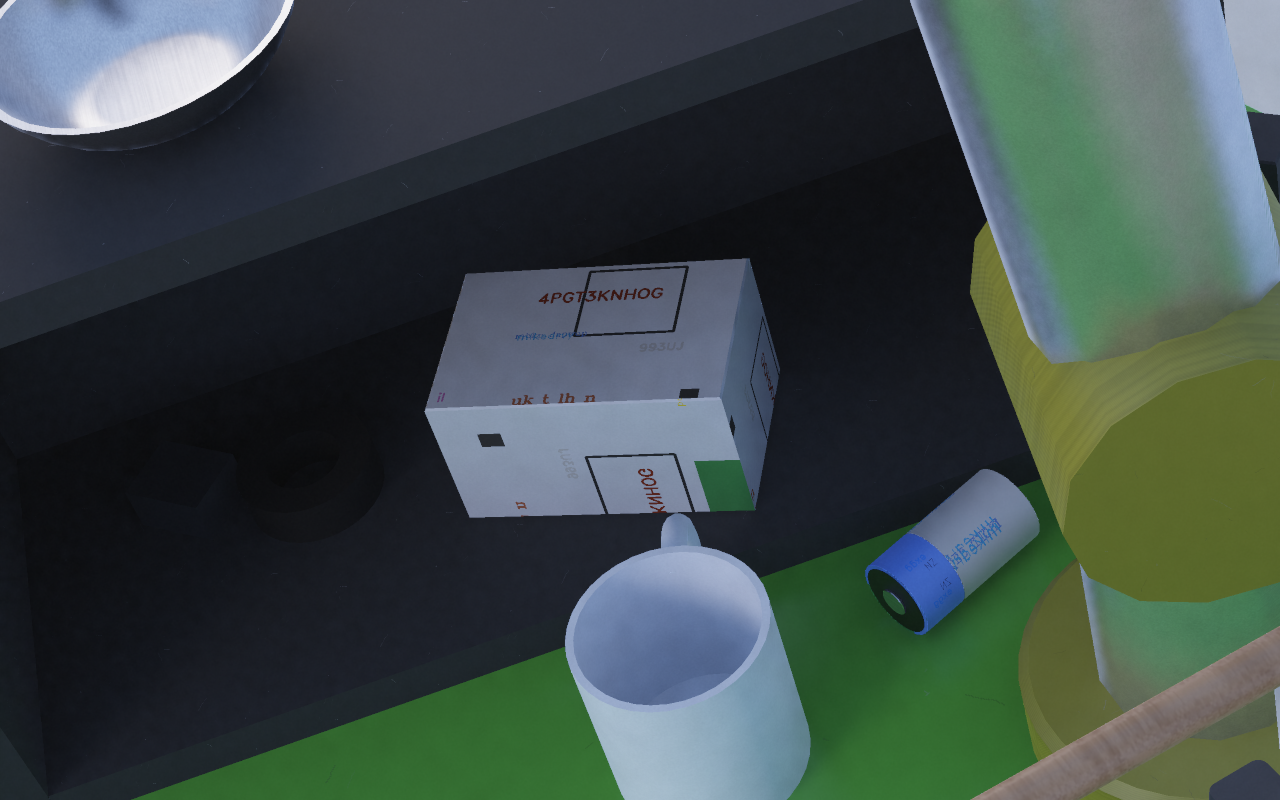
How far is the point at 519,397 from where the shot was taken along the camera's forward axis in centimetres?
97.5

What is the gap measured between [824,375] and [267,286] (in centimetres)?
24.4

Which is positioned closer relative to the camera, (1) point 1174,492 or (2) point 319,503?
(1) point 1174,492

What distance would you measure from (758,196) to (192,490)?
0.279 metres

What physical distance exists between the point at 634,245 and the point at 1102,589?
0.358 metres

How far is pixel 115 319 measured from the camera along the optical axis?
3.542 ft

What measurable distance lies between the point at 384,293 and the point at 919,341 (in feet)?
0.778

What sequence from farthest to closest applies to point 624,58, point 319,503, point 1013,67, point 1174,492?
point 319,503
point 624,58
point 1174,492
point 1013,67

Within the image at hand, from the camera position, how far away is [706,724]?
0.870 metres

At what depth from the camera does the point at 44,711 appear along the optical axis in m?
1.009

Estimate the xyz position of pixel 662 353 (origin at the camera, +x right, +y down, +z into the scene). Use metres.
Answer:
(0.009, -0.018, 0.973)

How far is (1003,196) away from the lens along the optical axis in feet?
2.283

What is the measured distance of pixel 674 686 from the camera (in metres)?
0.962

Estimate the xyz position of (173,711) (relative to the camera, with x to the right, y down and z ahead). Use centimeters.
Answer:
(-18.3, 12.2, 99.3)

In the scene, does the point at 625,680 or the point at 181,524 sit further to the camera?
the point at 181,524

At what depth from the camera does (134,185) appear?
0.844 metres

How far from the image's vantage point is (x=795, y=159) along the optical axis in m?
1.112
